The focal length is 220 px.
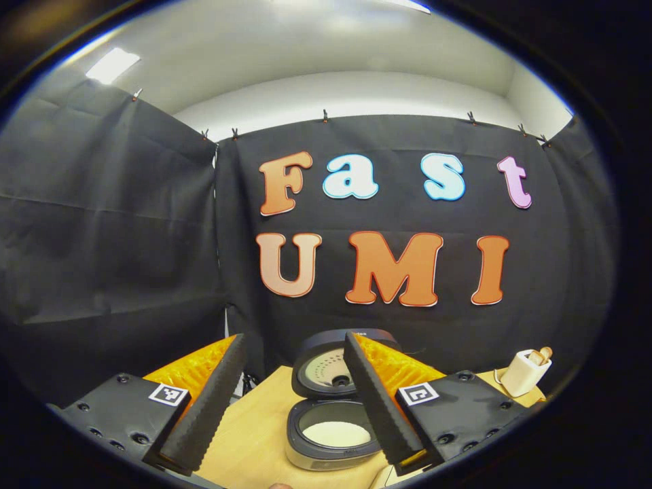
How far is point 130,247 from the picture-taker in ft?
1.72

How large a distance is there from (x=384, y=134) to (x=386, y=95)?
0.37 metres

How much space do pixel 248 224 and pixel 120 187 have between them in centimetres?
64.4

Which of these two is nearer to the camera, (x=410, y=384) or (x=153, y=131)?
(x=410, y=384)

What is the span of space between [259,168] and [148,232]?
636 mm

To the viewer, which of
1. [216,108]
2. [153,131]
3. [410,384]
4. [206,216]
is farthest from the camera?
[216,108]

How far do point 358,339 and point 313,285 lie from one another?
2.454 ft

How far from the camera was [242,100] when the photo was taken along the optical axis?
1.11 metres

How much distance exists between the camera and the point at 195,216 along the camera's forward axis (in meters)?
0.87

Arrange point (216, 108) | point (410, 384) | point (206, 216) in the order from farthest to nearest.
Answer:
point (216, 108), point (206, 216), point (410, 384)

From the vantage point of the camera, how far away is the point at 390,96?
0.89 meters

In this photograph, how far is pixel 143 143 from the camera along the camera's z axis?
0.55 m

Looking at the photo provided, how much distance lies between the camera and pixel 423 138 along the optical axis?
31.57 inches

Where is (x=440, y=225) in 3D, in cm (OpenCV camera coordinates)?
(45.0, -8.1, 76.3)

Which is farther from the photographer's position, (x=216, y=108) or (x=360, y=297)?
(x=216, y=108)

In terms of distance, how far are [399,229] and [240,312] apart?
879mm

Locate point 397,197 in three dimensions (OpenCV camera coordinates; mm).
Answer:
(290, -207, 817)

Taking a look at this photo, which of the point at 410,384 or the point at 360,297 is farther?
the point at 360,297

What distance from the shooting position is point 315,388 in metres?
0.38

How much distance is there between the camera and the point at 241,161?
1024mm

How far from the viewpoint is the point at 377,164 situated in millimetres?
849

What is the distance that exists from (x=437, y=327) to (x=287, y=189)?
3.044ft

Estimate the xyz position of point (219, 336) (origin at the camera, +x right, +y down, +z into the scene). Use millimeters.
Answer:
(-515, 532, 905)
